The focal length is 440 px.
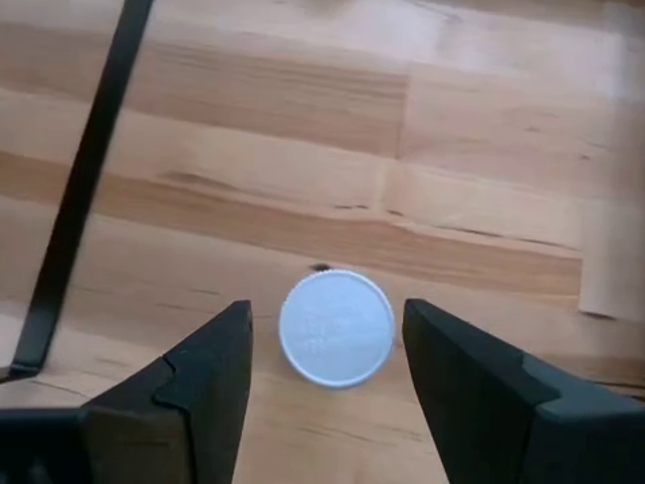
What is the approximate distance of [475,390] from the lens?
0.075 meters

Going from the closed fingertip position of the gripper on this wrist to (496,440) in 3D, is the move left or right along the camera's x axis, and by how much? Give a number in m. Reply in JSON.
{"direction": "right", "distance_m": 0.024}

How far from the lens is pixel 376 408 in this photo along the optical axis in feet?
0.511

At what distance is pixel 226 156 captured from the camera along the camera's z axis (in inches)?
6.75

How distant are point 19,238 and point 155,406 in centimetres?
14.2

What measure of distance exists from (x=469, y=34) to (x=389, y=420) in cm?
16.0

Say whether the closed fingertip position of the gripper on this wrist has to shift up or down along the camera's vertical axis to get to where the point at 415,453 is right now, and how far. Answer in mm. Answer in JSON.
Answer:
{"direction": "down", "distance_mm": 55}

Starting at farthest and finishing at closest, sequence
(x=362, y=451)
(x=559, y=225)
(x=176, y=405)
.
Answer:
(x=559, y=225) > (x=362, y=451) > (x=176, y=405)

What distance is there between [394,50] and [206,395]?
166mm

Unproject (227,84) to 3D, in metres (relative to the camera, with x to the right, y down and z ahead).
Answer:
(-0.039, -0.065, 0.178)

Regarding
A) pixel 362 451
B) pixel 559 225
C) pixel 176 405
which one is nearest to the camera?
pixel 176 405

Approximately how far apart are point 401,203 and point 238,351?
0.348 ft

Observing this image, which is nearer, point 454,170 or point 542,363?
point 542,363

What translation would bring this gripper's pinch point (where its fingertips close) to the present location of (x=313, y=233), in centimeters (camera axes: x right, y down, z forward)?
(-0.7, -2.2, 5.8)

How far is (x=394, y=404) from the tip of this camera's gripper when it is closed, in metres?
0.065

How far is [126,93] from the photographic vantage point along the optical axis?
0.174 metres

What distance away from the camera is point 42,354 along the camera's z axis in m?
0.152

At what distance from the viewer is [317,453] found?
15.1 centimetres

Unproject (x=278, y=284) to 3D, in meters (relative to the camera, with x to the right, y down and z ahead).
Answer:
(-0.017, 0.016, 0.162)

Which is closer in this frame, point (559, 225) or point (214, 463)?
point (214, 463)

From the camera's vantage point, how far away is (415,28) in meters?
0.188

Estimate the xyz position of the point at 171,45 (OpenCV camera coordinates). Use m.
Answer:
(-0.064, -0.083, 0.180)

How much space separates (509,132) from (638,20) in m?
0.080

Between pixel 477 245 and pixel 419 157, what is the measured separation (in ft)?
0.134

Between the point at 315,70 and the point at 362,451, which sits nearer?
the point at 362,451

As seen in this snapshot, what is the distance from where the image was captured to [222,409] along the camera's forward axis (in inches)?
2.89

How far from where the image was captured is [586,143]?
0.596 ft
